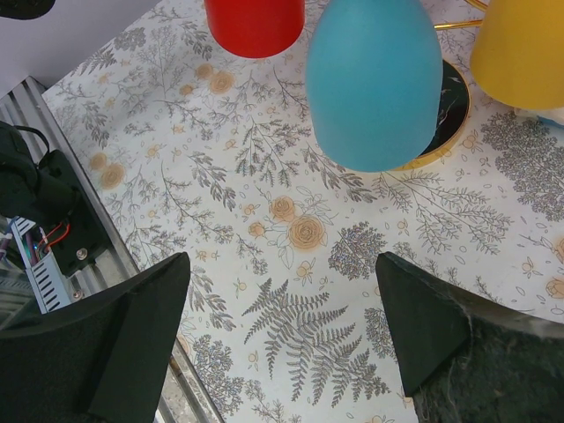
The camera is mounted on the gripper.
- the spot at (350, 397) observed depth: 311 millimetres
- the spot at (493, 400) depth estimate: 69 millimetres
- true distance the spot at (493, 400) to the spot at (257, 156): 384 millimetres
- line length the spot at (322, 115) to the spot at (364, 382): 243 millimetres
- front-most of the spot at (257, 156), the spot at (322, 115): the spot at (322, 115)
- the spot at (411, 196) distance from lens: 364 millimetres
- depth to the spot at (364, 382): 313 millimetres
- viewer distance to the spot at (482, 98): 384 millimetres
